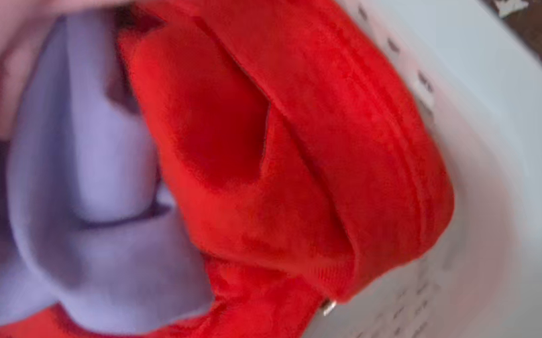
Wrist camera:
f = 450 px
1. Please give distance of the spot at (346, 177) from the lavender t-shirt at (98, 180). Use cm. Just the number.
6.1
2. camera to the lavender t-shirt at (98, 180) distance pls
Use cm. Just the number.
12.4
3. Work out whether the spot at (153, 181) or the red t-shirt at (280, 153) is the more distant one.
spot at (153, 181)
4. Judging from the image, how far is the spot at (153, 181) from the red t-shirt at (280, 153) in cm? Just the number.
4.1
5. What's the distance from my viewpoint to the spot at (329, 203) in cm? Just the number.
10.7
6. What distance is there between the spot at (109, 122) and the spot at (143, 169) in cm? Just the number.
1.3
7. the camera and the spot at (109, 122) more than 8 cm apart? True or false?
True.
